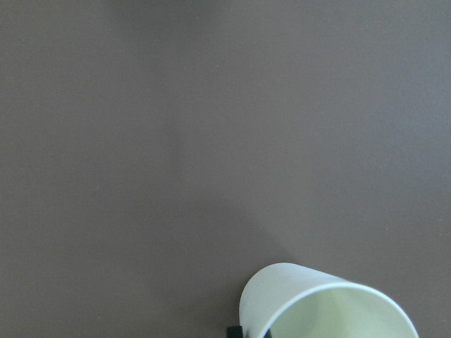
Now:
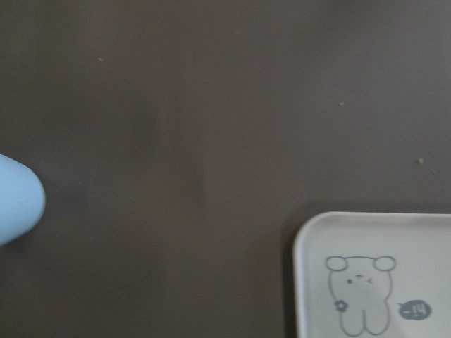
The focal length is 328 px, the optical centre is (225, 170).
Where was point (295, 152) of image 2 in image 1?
out of view
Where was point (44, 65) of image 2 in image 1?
out of view
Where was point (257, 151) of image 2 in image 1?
out of view
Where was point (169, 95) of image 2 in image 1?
out of view
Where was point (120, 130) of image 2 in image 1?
out of view
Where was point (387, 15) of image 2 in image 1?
out of view
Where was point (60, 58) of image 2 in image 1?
out of view
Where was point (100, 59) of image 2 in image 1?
out of view
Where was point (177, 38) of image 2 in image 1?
out of view
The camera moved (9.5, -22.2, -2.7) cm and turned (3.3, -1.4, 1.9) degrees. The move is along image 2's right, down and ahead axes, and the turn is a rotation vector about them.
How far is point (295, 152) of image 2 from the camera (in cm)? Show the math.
Same point in image 1: out of view, so can't triangulate
Estimated depth ~ 28.1 cm
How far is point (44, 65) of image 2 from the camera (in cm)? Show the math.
Same point in image 1: out of view, so can't triangulate
Estimated depth ~ 27.3 cm
